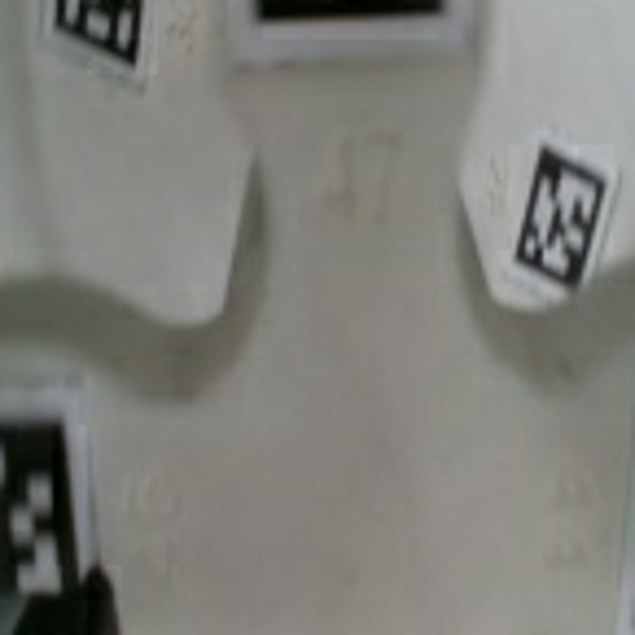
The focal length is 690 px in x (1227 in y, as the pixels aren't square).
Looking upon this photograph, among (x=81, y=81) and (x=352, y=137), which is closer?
(x=352, y=137)

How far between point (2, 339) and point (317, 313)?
3.6 cm

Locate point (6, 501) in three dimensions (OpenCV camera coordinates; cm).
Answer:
(-3.7, 1.2, 8.8)

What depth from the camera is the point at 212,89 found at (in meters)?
0.186

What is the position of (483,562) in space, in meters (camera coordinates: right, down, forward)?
(0.021, 0.018, 0.088)

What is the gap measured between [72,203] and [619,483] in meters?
0.152

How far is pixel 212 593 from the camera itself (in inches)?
3.56

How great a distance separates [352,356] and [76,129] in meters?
0.129

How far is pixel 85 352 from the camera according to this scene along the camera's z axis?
83mm

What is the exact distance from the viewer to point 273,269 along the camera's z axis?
0.263 feet

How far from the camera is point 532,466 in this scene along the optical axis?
0.085 m

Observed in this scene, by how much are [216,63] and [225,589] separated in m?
0.111

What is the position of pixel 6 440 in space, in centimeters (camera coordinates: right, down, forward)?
(-3.6, 0.8, 8.6)

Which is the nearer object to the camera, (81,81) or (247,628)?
(247,628)

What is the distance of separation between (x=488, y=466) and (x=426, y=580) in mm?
12

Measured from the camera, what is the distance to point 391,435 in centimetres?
8.4

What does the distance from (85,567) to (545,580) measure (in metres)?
0.058

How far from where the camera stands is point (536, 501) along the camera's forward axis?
0.086 meters

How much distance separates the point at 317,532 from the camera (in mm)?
88

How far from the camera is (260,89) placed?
0.075m

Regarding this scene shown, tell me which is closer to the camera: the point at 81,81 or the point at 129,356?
the point at 129,356
